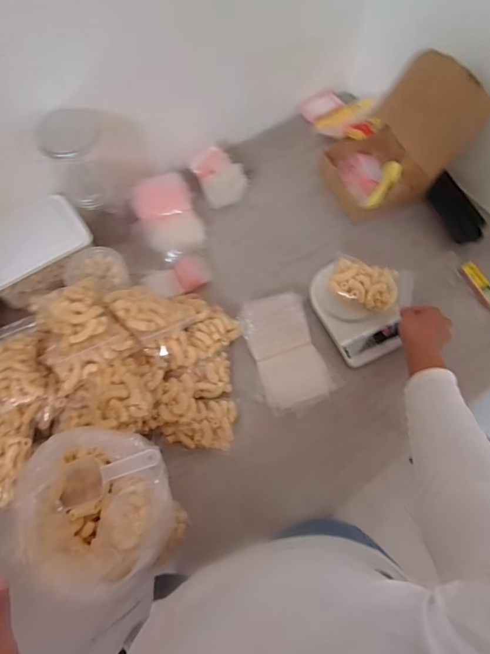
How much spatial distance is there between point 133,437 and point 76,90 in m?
0.57

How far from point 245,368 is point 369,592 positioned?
0.45 metres

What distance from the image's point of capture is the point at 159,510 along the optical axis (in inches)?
19.67

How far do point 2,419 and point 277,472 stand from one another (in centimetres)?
41.3

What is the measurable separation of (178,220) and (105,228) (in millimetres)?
143

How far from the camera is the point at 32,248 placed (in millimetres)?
755

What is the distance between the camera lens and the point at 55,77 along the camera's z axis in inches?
27.57

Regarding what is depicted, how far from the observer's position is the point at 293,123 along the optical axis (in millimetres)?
959

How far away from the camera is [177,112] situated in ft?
2.75

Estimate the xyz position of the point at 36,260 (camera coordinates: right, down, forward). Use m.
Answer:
(-0.363, -0.116, 0.760)

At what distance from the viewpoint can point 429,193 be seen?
0.86 meters

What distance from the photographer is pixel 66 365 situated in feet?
1.98

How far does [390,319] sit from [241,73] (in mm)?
561

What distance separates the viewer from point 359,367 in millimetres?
737

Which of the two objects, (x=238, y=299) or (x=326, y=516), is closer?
(x=326, y=516)

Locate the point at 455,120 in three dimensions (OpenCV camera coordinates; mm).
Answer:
(383, -374, 793)

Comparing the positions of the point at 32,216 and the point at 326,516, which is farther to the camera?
the point at 32,216

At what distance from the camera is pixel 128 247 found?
2.717 feet

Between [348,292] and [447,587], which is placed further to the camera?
[348,292]

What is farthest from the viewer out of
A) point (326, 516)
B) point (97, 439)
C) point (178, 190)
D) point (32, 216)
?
point (178, 190)

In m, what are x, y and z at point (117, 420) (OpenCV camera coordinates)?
(-0.177, 0.129, 0.604)

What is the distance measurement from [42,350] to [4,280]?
6.16 inches

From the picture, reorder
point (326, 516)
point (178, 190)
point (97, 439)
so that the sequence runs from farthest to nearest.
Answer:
point (178, 190), point (326, 516), point (97, 439)
